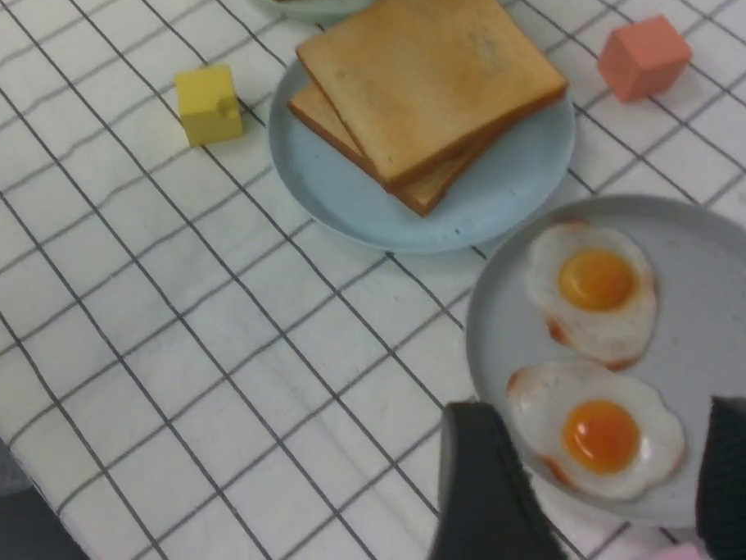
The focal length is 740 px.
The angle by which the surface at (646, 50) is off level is 1 degree.
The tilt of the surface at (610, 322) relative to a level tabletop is 4 degrees.
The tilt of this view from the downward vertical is 25 degrees.
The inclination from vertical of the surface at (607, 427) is 87 degrees.
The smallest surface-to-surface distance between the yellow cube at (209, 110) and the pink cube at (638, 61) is 23.0 cm.
